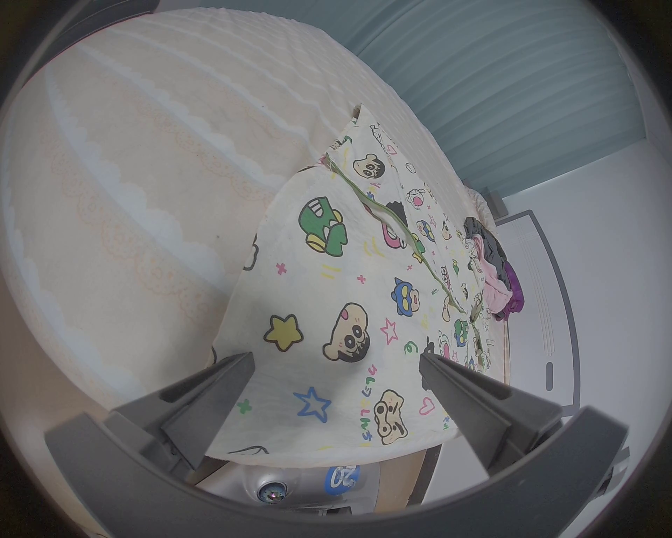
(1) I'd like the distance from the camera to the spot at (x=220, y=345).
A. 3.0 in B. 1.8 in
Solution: A
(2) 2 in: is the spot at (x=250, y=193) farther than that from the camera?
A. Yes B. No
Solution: A
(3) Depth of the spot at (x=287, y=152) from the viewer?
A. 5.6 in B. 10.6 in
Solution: A
